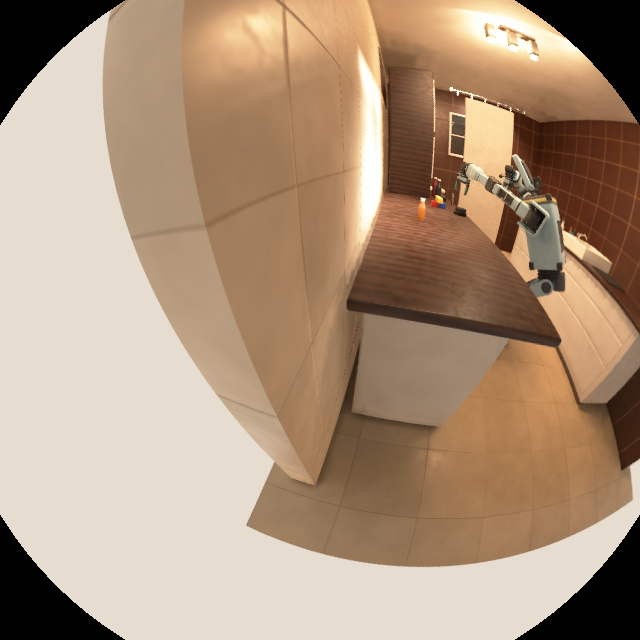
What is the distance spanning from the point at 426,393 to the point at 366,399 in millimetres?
301

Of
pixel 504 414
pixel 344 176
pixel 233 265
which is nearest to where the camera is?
pixel 233 265

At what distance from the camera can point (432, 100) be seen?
115.9cm

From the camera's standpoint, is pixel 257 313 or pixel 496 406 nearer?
pixel 257 313

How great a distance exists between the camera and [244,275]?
0.203 m

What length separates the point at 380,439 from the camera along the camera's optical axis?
1.102 m

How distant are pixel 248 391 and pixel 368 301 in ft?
1.274

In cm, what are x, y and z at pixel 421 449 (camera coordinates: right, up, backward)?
(56.2, -71.8, -102.1)

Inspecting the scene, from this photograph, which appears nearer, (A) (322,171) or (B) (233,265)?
(B) (233,265)

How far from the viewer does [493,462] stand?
85.3 centimetres

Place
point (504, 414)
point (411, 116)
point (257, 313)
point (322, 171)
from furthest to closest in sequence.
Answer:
point (411, 116) > point (504, 414) > point (322, 171) > point (257, 313)

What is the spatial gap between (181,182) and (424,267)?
0.758 meters

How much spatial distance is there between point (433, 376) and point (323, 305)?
605 millimetres

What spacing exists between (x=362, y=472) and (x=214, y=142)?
1287mm

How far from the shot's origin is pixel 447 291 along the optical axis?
601mm

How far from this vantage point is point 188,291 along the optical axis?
0.198 metres

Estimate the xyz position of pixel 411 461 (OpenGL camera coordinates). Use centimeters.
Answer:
(49.1, -76.0, -97.8)

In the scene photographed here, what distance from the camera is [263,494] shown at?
2.910 ft

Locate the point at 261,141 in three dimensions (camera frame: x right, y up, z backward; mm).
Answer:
(-58, 177, -169)

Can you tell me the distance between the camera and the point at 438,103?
1.966 meters

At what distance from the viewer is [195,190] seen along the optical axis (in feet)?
0.404

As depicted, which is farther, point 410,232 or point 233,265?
point 410,232

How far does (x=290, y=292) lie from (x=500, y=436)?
60.88 inches
